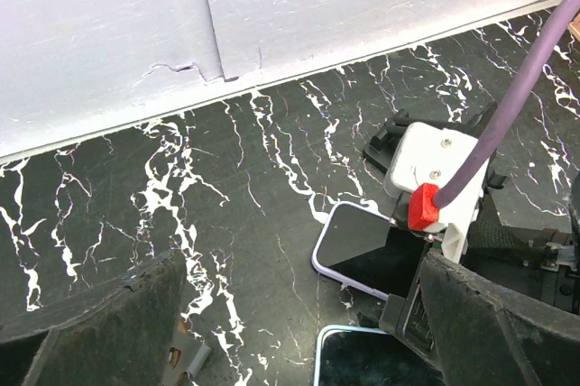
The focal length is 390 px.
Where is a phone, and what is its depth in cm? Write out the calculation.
Position in the image: (367, 252)
Opposite edges: (353, 287), (386, 217)
Apparent size = √((386 − 353)² + (287 − 217)²) = 77 px
Physical size ≈ 7.5 cm
Distance = focal length × physical size / apparent size = 390 × 7.5 / 77 = 38.0 cm
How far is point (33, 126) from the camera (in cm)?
39.3
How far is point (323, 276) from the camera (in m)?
0.363
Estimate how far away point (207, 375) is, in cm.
32.6
